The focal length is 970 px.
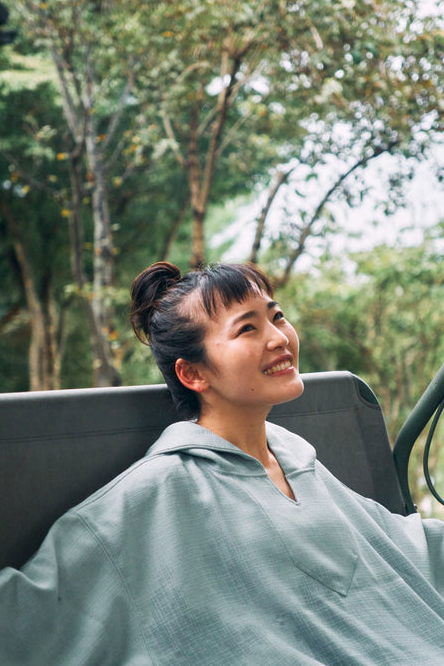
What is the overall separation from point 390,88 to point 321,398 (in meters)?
4.04

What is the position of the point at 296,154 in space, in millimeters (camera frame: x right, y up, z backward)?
(501, 1199, -6543)

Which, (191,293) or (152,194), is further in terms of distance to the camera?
(152,194)

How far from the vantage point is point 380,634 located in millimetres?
1441

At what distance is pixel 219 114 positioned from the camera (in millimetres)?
6459

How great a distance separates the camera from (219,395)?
5.06ft

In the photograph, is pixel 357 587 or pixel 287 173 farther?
pixel 287 173

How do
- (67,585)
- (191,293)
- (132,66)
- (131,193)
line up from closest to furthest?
1. (67,585)
2. (191,293)
3. (132,66)
4. (131,193)

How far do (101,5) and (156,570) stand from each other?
17.4 feet

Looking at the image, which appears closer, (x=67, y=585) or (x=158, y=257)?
(x=67, y=585)

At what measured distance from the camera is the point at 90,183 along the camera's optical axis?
6770mm

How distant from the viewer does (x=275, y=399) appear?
151 centimetres

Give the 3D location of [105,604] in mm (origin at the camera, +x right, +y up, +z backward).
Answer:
(-159, -370, -1317)

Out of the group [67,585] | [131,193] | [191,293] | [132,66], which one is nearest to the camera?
[67,585]

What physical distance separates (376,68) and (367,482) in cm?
418

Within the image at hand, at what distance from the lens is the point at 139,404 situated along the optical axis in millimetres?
1605

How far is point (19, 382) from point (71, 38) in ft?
16.2

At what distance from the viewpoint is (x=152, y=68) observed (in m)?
6.65

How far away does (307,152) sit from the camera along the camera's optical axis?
6.58m

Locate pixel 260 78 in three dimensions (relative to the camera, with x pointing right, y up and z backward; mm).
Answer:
(269, 1777, -6816)

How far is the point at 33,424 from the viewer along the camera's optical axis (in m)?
1.44

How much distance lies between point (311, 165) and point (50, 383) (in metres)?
4.35

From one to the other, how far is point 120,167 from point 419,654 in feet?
26.2
